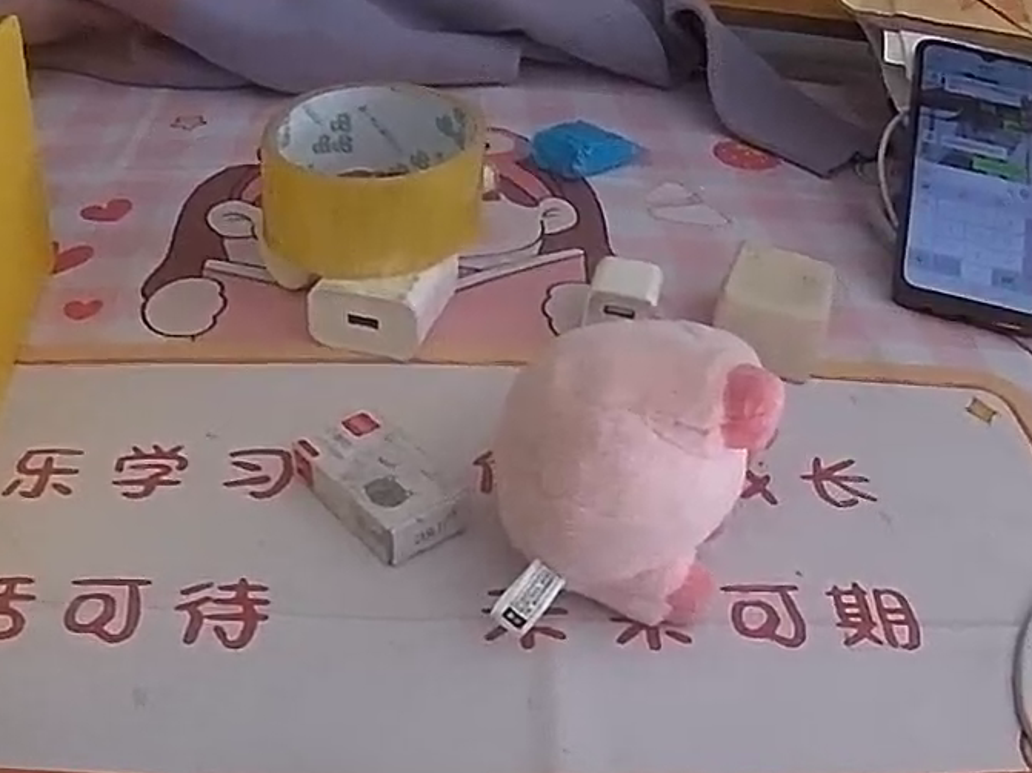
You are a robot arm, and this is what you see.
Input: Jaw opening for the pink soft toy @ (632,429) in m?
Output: about 0.069 metres
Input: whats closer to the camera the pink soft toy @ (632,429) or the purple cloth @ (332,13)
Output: the pink soft toy
